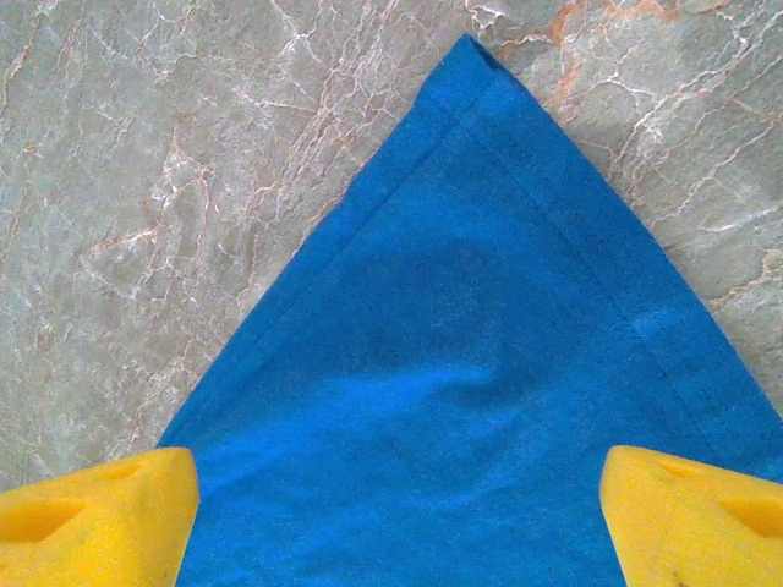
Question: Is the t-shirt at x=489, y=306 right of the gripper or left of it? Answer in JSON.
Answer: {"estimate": "right"}

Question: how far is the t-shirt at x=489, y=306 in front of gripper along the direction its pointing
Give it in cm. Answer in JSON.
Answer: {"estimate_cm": 6.3}

